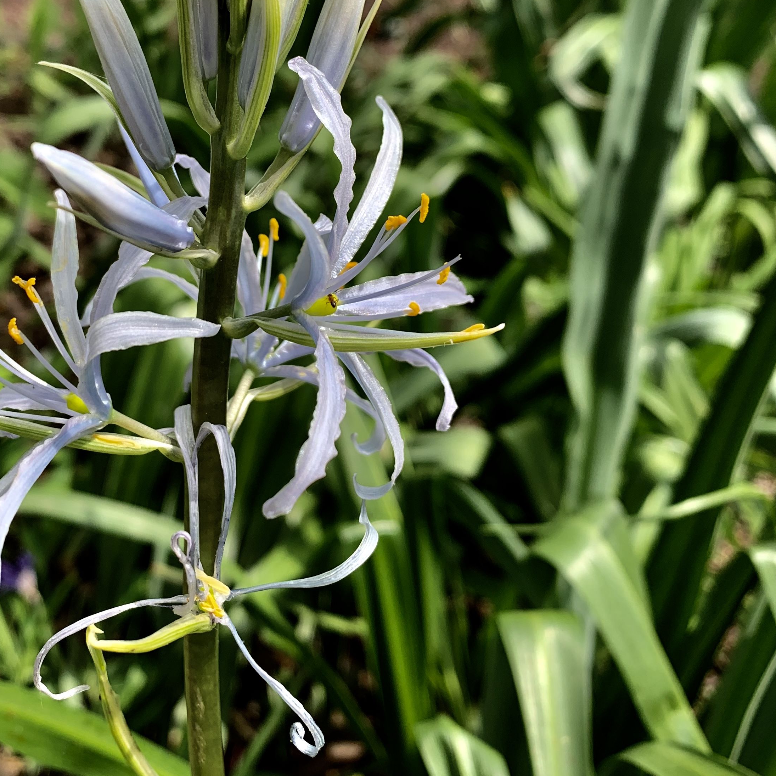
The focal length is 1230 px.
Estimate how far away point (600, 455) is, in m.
0.411
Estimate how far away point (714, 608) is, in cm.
37.1
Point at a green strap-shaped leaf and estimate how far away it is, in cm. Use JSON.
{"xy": [623, 614], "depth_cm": 33.2}
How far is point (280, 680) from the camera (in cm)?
48.5
